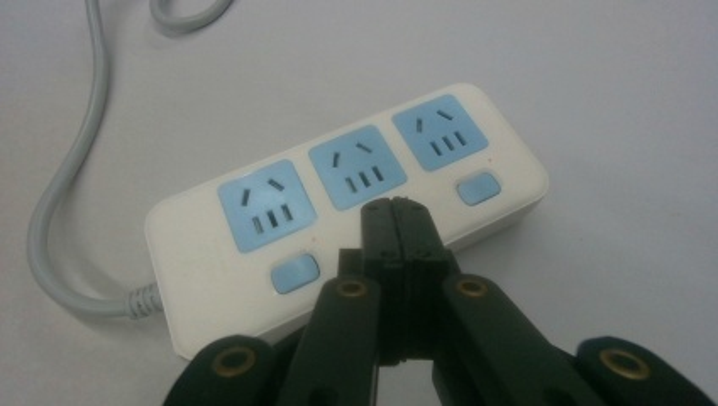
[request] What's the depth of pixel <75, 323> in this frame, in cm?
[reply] Its depth is about 16.4 centimetres.
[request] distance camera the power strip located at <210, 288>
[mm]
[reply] Its depth is about 140 millimetres.
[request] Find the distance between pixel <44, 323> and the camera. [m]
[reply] It's 0.164 metres away.
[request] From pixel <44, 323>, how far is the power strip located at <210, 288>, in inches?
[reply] It comes to 3.6 inches.
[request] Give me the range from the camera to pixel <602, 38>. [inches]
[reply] Close to 9.2 inches.
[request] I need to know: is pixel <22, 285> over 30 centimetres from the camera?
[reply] No.
